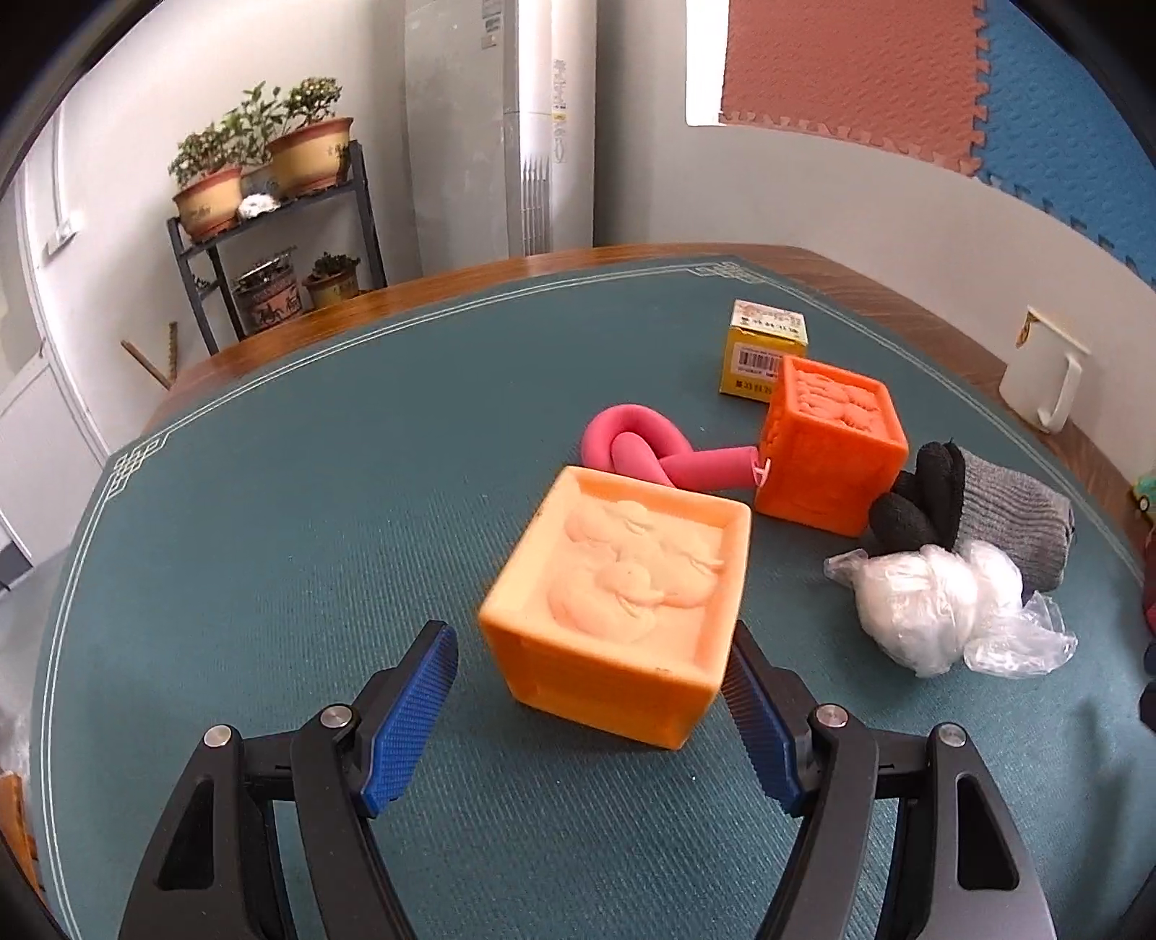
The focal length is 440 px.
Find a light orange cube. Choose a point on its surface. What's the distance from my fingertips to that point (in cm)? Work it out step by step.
Where the fingertips would meet: at (583, 623), depth ≈ 13.1 cm
Light orange cube: at (607, 614), depth ≈ 9.4 cm
Ahead = object depth - fingertip depth = 9.4 - 13.1 = -3.7 cm
Right of the fingertips ≈ 0.5 cm
Down from the fingertips ≈ -1.2 cm
Straight-line distance = sqrt(ahead^2 + right^2 + down^2) = sqrt((-3.7)^2 + 0.5^2 + (-1.2)^2) = 3.9 cm
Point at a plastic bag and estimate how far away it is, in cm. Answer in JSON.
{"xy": [929, 605], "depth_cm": 11.0}
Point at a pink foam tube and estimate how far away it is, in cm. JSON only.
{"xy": [636, 442], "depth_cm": 18.0}
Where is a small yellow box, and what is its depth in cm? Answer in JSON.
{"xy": [764, 334], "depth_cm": 21.3}
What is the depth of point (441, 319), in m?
0.348
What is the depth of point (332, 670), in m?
0.135
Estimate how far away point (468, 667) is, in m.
0.139
